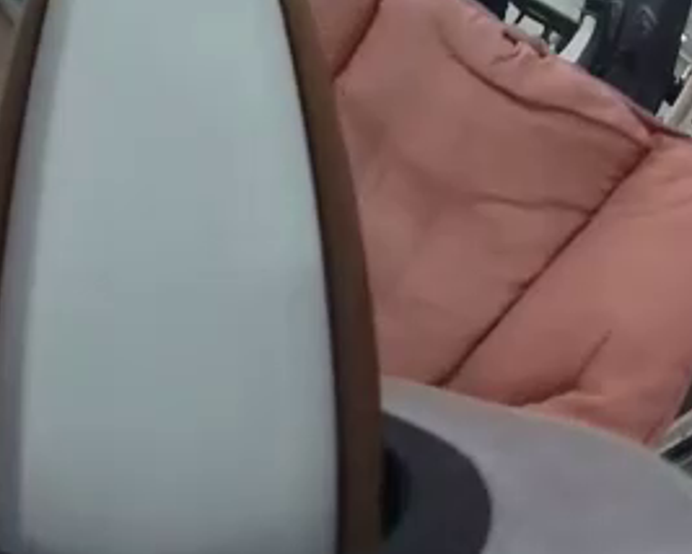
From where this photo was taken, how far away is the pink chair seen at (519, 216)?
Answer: 500 mm
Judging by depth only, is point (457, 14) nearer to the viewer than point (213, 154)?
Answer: Nope
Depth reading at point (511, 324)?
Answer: 489 mm
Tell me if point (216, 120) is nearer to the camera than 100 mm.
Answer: Yep
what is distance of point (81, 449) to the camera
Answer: 47 mm
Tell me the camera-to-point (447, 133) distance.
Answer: 497 mm
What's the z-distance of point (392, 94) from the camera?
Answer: 500 mm
